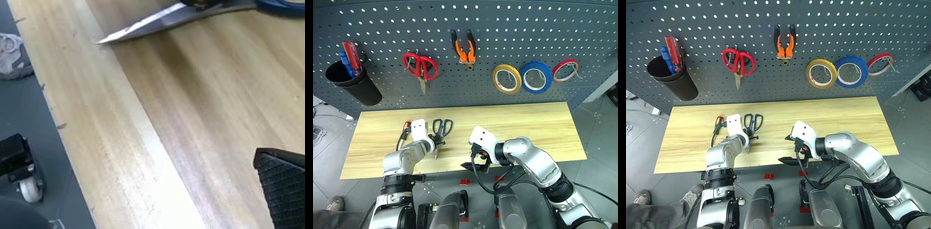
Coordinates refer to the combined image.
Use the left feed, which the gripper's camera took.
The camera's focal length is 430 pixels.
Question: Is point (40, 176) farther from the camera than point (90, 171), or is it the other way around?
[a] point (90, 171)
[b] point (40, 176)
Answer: b

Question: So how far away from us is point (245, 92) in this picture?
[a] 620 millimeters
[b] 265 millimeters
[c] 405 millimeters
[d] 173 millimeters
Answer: b

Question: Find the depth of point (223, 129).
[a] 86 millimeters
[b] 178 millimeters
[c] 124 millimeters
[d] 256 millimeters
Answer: d

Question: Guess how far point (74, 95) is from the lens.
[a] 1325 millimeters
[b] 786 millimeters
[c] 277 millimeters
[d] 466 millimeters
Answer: c

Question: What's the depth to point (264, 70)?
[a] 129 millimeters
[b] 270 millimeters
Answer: b

